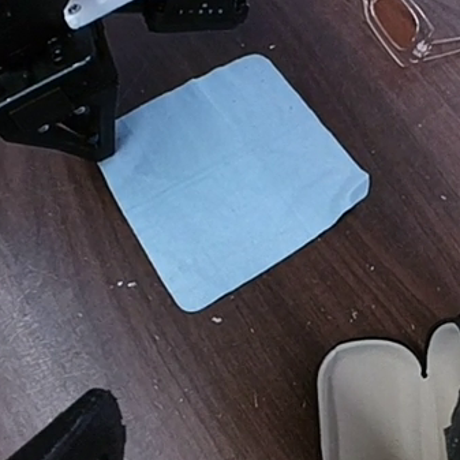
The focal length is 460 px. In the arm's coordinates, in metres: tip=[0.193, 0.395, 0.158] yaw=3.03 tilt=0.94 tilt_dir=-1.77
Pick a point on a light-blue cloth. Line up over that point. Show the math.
Light-blue cloth: pixel (227, 175)
Going straight down, the gripper lands at: (253, 413)
Gap right in the image ≈ -0.017 m
Gap up in the image ≈ 0.138 m
Image right, in the arm's axes = (cos(yaw), sin(yaw)) = (cos(3.03), sin(3.03)) = (-0.994, 0.111)
Image up, in the arm's axes = (-sin(yaw), cos(yaw)) = (-0.111, -0.994)
Move = gap right × image right + gap up × image up = -0.017 × (-0.994, 0.111) + 0.138 × (-0.111, -0.994) = (0.002, -0.139) m
New position = tip + move = (0.193, 0.395) + (0.002, -0.139) = (0.195, 0.256) m
Distance to move = √(0.002² + (-0.139)²) = 0.139 m
Lined up before the move (within 0.02 m)? 0.139 ≥ 0.02, so no
